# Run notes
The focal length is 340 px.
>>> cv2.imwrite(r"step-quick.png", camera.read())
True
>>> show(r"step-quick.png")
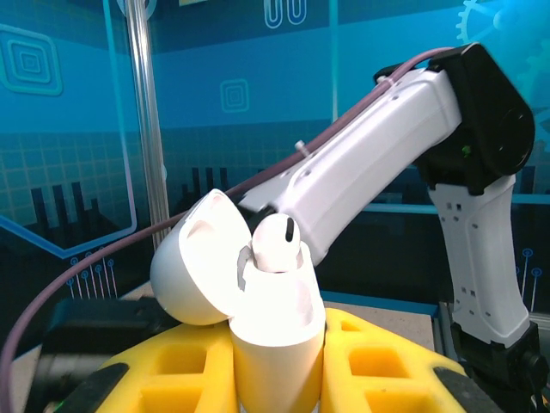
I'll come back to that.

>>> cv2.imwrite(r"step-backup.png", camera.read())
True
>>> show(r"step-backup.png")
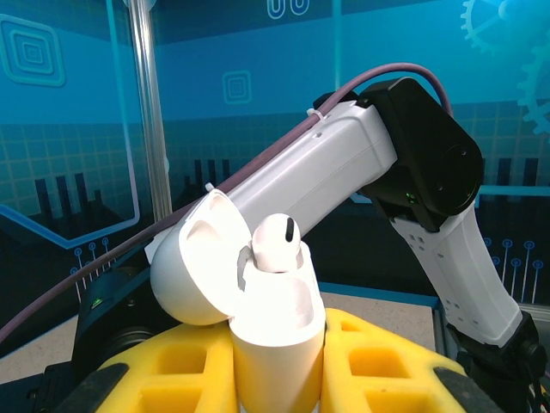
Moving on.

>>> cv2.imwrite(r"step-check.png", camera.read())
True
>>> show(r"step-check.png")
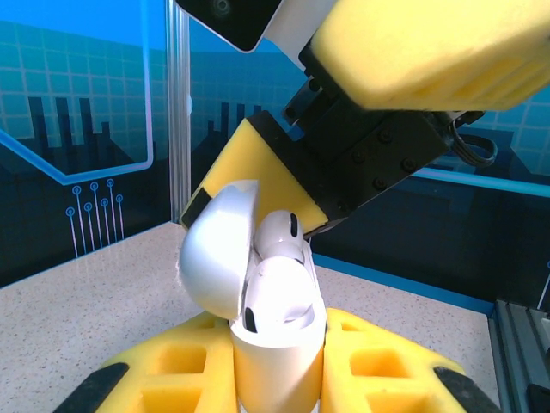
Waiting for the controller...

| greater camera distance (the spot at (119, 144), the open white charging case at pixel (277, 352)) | spot at (119, 144) |
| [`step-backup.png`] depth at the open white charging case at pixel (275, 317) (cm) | 7.0 |
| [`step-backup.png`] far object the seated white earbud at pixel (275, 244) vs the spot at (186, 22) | spot at (186, 22) |
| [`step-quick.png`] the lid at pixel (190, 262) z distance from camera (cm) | 6.3 |
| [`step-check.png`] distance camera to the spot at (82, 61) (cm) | 60.3 |
